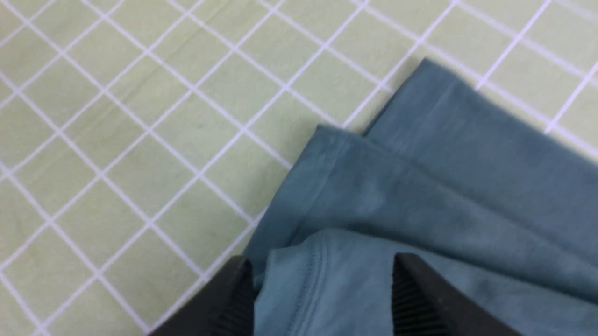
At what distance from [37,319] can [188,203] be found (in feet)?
0.336

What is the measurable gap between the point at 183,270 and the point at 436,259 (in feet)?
0.444

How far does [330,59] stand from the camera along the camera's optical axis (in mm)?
275

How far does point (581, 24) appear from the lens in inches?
10.47

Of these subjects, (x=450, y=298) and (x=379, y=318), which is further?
(x=379, y=318)

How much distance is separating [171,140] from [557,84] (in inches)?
9.29

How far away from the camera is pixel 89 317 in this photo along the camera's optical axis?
232 mm

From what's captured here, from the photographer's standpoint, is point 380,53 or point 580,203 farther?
point 380,53

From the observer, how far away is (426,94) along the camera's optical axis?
25.5 centimetres

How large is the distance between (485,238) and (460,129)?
66 mm

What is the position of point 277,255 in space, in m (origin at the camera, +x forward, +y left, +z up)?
(0.195, 0.014, -0.037)

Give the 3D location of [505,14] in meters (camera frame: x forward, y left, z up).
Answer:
(0.273, -0.126, 0.103)

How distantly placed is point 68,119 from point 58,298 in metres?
0.115

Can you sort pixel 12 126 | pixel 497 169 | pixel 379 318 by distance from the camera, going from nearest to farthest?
1. pixel 379 318
2. pixel 497 169
3. pixel 12 126

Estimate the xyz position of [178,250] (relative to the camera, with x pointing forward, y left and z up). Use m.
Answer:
(0.241, 0.073, -0.042)

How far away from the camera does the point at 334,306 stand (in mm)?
191

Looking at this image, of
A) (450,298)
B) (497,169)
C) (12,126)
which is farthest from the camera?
(12,126)

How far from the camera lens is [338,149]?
9.52 inches

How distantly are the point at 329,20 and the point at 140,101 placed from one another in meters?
0.136

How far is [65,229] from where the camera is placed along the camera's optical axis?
0.252 metres

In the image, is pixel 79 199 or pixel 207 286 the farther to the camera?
pixel 79 199

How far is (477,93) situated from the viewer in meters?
0.252

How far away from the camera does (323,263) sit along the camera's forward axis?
195mm
